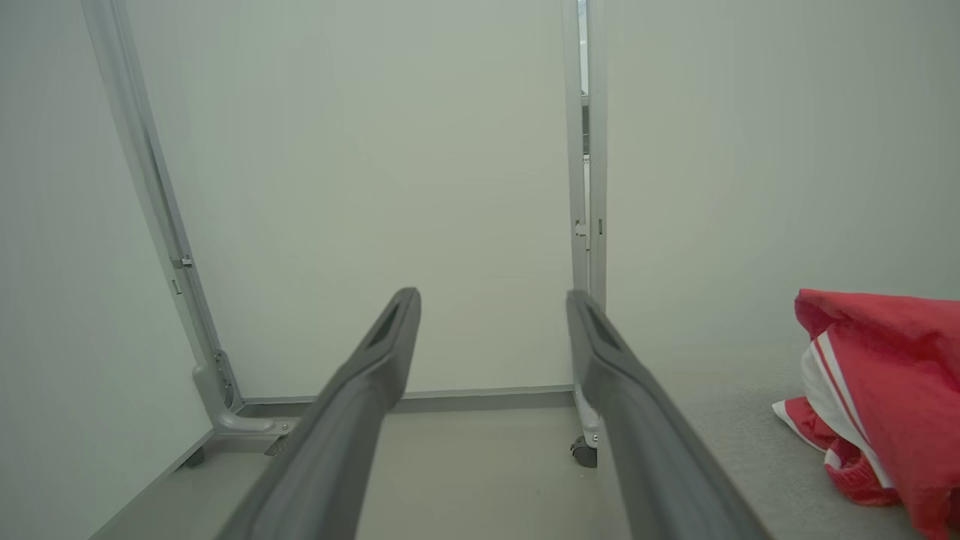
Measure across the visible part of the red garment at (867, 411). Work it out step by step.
Actual size ~ 16.0 cm
Opposite edges: (867, 295), (867, 504)
Apparent size = 504 - 295 = 209 px
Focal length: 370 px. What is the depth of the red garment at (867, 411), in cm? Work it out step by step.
Distance = focal length * actual size / apparent size = 370 * 16.0 / 209 = 28.3 cm
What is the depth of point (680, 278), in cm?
82.6
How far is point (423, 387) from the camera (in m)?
0.960
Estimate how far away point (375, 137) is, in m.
0.803
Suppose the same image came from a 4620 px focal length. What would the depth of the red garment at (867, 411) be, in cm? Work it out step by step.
Distance = focal length * actual size / apparent size = 4620 * 16.0 / 209 = 353.7 cm
